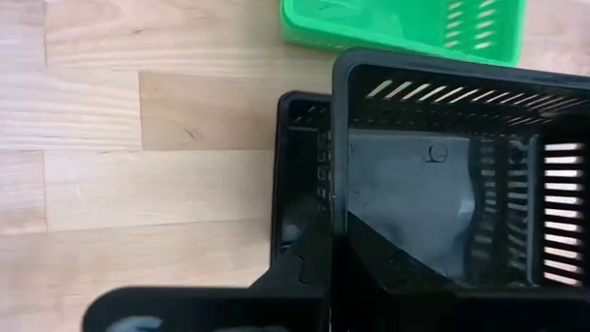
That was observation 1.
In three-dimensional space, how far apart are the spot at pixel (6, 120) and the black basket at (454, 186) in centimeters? As the crow flies, the spot at pixel (6, 120) to the black basket at (454, 186) is 24.4 cm.
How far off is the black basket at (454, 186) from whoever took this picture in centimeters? The estimated depth of the black basket at (454, 186) from the camera is 17.7 cm.
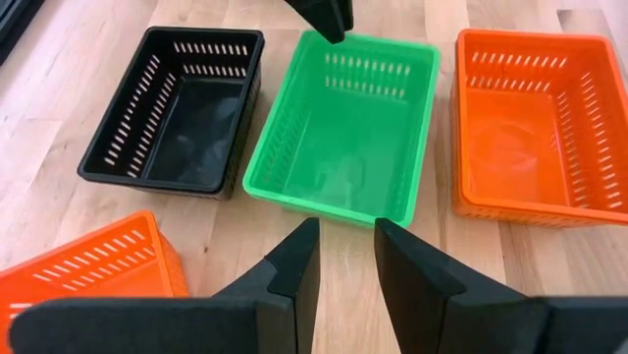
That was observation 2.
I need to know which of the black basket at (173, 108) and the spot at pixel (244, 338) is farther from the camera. Given the black basket at (173, 108) and the spot at pixel (244, 338), the farther one from the lens is the black basket at (173, 108).
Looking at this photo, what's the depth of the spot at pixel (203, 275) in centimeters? The distance between the lens and the spot at pixel (203, 275) is 26.0 cm.
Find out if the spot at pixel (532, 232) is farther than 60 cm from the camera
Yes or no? no
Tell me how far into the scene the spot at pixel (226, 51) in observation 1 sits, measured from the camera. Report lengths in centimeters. The z-distance from the camera to the spot at pixel (226, 51) in observation 1 is 19.8 cm.
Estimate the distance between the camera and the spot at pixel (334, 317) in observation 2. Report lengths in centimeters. The z-distance from the camera to the spot at pixel (334, 317) in observation 2 is 24.3 cm.
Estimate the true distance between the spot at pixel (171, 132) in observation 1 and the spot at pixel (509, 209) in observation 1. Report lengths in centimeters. The actual distance between the spot at pixel (171, 132) in observation 1 and the spot at pixel (509, 209) in observation 1 is close to 20.8 cm.
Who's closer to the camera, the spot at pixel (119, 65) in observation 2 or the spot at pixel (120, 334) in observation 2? The spot at pixel (119, 65) in observation 2 and the spot at pixel (120, 334) in observation 2 differ in depth, and the closer of them is the spot at pixel (120, 334) in observation 2.
